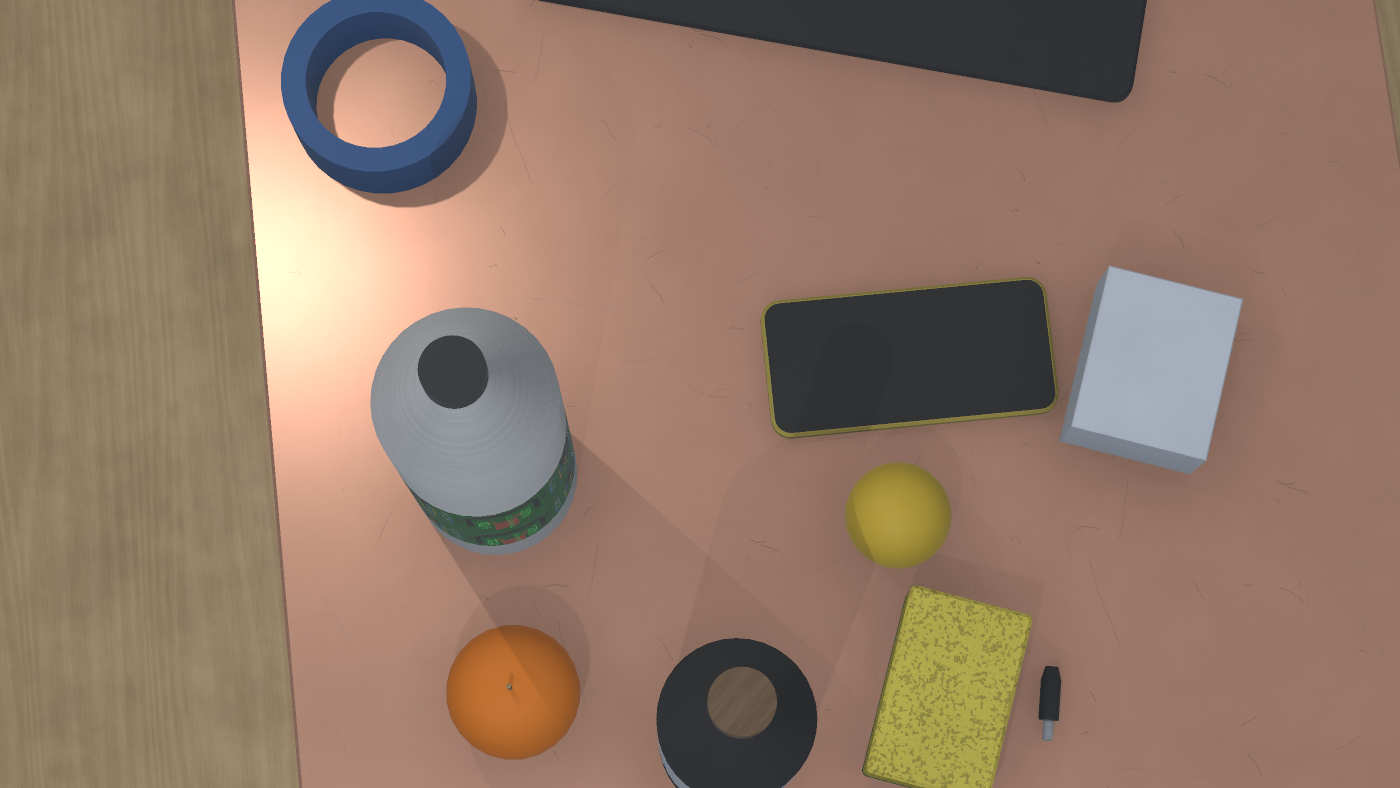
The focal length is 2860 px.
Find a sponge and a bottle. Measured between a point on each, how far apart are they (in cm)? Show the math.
Sponge: pixel (947, 692), depth ≈ 149.6 cm
Bottle: pixel (735, 717), depth ≈ 123.2 cm
Gap in the image plane ≈ 11.6 cm
Depth gap = 149.6 - 123.2 = 26.4 cm
Total distance = sqrt(gap in the image plane^2 + depth gap^2) = sqrt(11.6^2 + 26.4^2) = 28.8 cm
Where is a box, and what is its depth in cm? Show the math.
Location: (1151, 370)
Edges: (1131, 458), (1172, 281)
Size in the image = sqrt((1172 - 1131)^2 + (458 - 281)^2) = 182 px
True size ≈ 9.7 cm
Distance from the camera = focal length * true size / size in the image = 2860 * 9.7 / 182 = 152.4 cm
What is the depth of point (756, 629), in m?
1.54
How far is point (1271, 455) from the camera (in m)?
1.56
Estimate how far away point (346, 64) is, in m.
1.59
